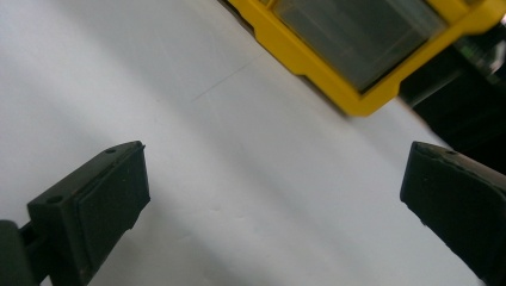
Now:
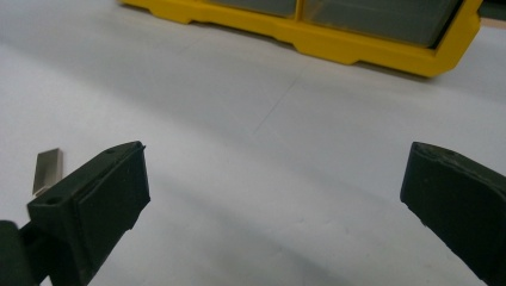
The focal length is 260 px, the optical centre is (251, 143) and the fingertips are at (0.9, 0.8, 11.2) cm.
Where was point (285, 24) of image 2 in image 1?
[256, 5]
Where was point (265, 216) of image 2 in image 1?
[182, 194]
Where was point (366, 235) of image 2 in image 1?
[272, 237]
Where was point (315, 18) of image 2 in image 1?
[283, 15]
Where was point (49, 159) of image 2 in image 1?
out of view
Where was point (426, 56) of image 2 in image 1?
[354, 97]
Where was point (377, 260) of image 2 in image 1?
[275, 262]
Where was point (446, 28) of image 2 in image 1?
[376, 83]
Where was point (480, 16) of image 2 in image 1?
[398, 87]
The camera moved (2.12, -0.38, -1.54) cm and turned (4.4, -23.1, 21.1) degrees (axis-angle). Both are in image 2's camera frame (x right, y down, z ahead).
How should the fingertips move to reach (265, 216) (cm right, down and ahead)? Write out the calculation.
Same point in image 1: (182, 194)
Lens distortion: small
Corrected for the turn = (182, 194) rotated by (-4.4, 23.1, -21.1) degrees = (313, 217)
Shift in x = 313 − 265 = 48 px
Pixels from centre = 313 − 251 = 62 px
Depth = (focal length × move right − pixels from centre × move ahead) ÷ shift = (260 × 2.12 − 62 × (-1.54)) ÷ 48 = (551.2 − (-95.48)) ÷ 48 = 646.68 ÷ 48 = 13.5 cm
Right of the camera = (x − centre x) × depth ÷ focal length = (265 − 251) × 13.5 ÷ 260 = 0.7 cm
Down from the camera = (y − centre y) × depth ÷ focal length = (216 − 143) × 13.5 ÷ 260 = 3.8 cm
Offset = (right, down, depth) − fingertips = (0.7, 3.8, 13.5) − (0.9, 0.8, 11.2) = (-0.2, 3.0, 2.3) cm
Would closing now pinch that exact spot? no
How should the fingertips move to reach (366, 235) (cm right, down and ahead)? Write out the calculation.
Same point in image 1: (272, 237)
Lens distortion: small
Corrected for the turn = (272, 237) rotated by (-4.4, 23.1, -21.1) degrees = (434, 239)
Shift in x = 434 − 366 = 68 px
Pixels from centre = 434 − 251 = 183 px
Depth = (focal length × move right − pixels from centre × move ahead) ÷ shift = (260 × 2.12 − 183 × (-1.54)) ÷ 68 = (551.2 − (-281.82)) ÷ 68 = 833.02 ÷ 68 = 12.3 cm
Right of the camera = (x − centre x) × depth ÷ focal length = (366 − 251) × 12.3 ÷ 260 = 5.4 cm
Down from the camera = (y − centre y) × depth ÷ focal length = (235 − 143) × 12.3 ÷ 260 = 4.4 cm
Offset = (right, down, depth) − fingertips = (5.4, 4.4, 12.3) − (0.9, 0.8, 11.2) = (4.5, 3.6, 1.1) cm
Would closing now pinch that exact spot? no
